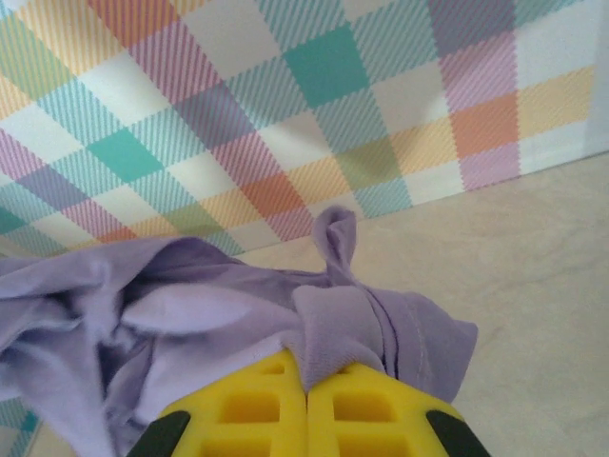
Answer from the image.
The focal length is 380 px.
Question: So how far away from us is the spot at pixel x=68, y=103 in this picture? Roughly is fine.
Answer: 0.53 m

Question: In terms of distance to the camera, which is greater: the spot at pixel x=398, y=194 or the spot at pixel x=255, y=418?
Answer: the spot at pixel x=398, y=194

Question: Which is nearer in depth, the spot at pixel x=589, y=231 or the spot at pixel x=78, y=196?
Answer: the spot at pixel x=589, y=231

